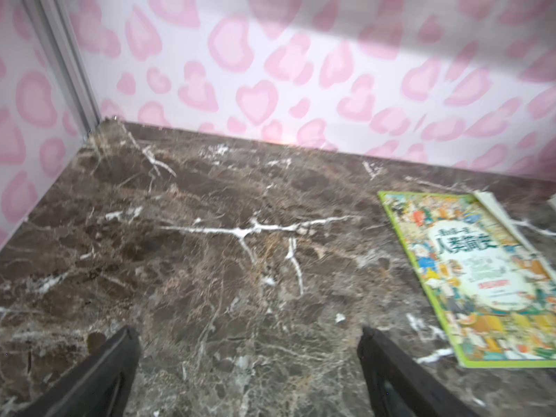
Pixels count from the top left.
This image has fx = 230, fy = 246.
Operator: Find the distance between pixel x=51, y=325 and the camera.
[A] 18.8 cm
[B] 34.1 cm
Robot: A
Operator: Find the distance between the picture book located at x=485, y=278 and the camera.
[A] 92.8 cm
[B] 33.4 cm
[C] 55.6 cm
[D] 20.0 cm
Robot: B
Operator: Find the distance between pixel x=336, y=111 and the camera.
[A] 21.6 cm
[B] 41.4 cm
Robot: B
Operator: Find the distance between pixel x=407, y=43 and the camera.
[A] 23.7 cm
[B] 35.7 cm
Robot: B
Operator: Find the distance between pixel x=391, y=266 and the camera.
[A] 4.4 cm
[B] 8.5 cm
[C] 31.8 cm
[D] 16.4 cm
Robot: C
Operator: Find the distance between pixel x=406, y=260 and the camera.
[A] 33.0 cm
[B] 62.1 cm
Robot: A
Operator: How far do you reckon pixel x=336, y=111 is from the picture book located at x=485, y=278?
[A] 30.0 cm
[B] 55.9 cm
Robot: A
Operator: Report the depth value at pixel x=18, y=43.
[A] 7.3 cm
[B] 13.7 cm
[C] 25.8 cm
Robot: C
